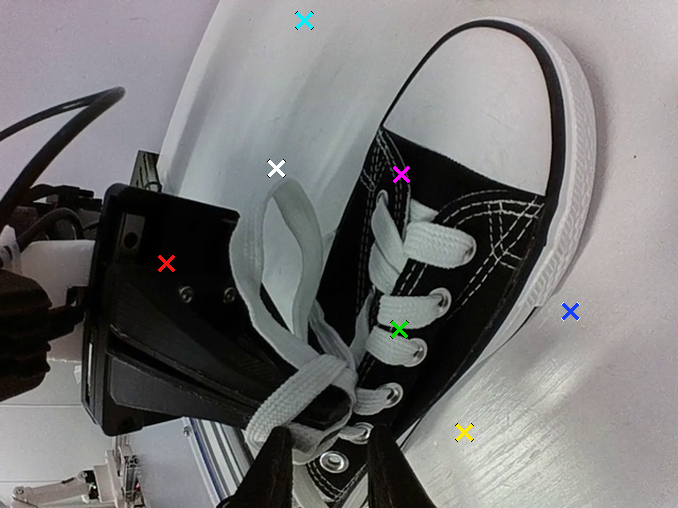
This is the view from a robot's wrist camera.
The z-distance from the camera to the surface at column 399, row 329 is 10.2 centimetres.
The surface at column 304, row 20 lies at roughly 24.7 centimetres from the camera.
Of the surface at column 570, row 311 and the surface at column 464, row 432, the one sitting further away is the surface at column 464, row 432.
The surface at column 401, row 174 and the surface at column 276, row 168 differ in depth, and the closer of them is the surface at column 401, row 174.
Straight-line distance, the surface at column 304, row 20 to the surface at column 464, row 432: 29.2 centimetres.
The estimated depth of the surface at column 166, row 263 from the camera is 13.1 centimetres.
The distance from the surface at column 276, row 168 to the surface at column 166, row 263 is 14.0 centimetres.
